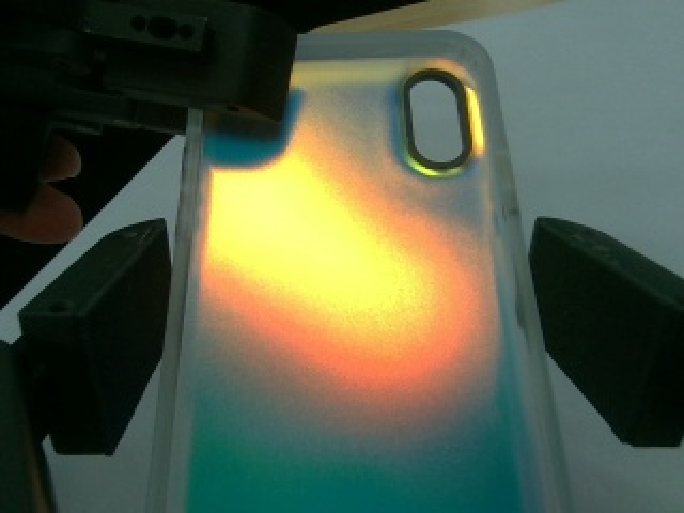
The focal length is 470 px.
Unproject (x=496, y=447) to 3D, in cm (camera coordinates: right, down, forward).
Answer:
(2.5, 3.1, 7.7)

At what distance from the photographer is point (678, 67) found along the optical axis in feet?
0.74

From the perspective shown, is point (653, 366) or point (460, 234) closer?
point (653, 366)

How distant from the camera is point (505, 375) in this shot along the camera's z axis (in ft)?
0.27

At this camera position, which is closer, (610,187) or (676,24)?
(610,187)

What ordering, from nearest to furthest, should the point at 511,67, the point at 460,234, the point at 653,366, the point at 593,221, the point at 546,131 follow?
the point at 653,366 < the point at 460,234 < the point at 593,221 < the point at 546,131 < the point at 511,67

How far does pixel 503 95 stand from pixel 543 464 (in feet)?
0.77

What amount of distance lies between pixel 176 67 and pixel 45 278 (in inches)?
12.67

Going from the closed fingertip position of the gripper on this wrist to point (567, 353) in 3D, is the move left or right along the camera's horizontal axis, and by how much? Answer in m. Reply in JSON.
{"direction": "right", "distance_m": 0.040}

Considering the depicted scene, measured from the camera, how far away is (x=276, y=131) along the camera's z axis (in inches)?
3.94

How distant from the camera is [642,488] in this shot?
124 mm

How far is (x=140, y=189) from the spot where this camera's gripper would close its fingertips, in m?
0.33

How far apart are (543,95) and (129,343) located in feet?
0.81

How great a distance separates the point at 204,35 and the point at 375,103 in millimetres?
39

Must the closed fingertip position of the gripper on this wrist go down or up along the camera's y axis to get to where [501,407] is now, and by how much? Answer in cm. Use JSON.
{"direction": "down", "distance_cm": 1.9}

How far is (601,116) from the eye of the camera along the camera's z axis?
22.3 cm

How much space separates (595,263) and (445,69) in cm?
5.3

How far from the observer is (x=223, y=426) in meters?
0.07

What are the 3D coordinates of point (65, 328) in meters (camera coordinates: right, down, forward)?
(-0.038, 0.010, 0.061)

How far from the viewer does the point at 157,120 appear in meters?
0.12

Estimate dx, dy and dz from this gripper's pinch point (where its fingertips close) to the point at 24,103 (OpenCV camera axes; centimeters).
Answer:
(-8.6, -4.7, 0.5)

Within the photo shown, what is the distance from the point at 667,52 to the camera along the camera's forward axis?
0.768 feet

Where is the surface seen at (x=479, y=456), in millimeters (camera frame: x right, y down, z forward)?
(22, 33, 77)

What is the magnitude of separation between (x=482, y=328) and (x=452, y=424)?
18 millimetres

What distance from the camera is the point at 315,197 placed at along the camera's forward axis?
0.10m

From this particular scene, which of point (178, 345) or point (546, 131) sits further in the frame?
point (546, 131)

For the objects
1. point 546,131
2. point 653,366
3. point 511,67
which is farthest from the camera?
point 511,67
